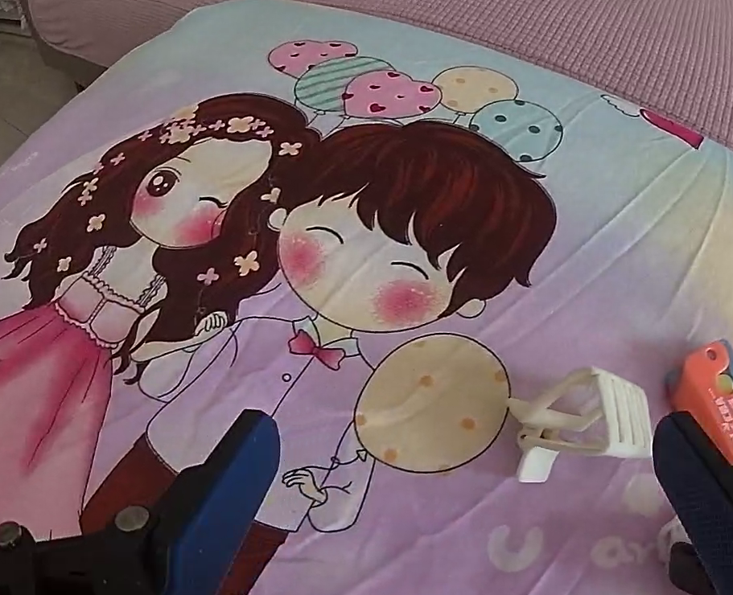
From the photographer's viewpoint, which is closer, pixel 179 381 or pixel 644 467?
pixel 644 467

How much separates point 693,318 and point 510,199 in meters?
0.12

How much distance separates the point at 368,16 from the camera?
394 millimetres

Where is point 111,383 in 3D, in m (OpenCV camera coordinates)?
(-0.126, 0.042, 0.216)

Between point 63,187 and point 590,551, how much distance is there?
1.187 ft

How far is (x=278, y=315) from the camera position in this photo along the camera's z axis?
0.23 meters

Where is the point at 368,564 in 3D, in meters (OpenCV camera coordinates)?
(-0.003, 0.102, 0.171)

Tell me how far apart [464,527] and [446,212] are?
0.503 ft

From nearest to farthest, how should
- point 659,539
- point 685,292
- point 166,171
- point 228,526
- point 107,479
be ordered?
point 228,526
point 659,539
point 107,479
point 685,292
point 166,171

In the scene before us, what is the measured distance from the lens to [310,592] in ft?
0.54

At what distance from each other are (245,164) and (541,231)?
6.75 inches

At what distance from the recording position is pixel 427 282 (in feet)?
0.76

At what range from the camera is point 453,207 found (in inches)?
9.90

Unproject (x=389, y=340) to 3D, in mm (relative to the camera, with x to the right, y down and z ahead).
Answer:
(10, 19, 221)

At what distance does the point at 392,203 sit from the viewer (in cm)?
25.5

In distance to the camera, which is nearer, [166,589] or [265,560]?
[166,589]

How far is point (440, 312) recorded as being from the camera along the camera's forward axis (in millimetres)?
223

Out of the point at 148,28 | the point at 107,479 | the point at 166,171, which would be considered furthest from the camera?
the point at 148,28

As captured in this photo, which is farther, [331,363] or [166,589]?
[331,363]

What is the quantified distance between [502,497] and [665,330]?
11.4 centimetres

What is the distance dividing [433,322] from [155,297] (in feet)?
0.46

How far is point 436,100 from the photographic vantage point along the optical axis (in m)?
0.30

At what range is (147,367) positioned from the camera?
0.22 metres
